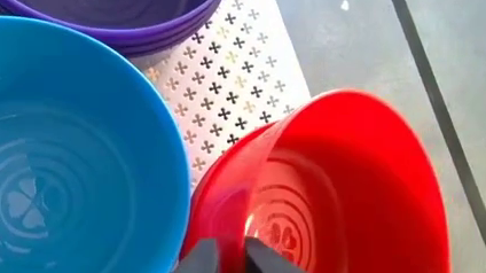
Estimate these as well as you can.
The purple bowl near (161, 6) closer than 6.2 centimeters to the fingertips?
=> no
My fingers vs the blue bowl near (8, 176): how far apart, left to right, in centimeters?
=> left: 9.7 centimeters
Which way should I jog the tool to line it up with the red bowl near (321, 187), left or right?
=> right
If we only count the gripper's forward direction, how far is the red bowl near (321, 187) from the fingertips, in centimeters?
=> 6.8 centimeters
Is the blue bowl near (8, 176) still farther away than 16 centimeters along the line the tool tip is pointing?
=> no
